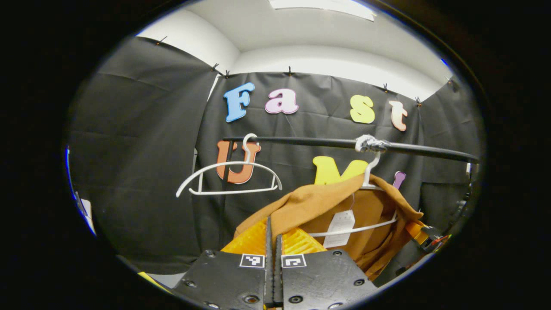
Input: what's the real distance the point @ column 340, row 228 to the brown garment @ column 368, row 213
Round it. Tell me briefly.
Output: About 6 cm apart.
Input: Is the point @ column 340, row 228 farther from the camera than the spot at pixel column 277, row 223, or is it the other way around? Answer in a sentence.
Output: The point @ column 340, row 228 sits farther back.
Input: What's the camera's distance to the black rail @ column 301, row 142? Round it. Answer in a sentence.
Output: The depth is 26 cm.
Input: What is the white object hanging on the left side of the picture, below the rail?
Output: It is an empty clothes hanger.
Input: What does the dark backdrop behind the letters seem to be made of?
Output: Black fabric
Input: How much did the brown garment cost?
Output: The photo doesn't show a readable price, so I can't tell what it cost.
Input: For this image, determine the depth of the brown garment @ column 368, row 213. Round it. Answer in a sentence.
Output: That's 18 cm.
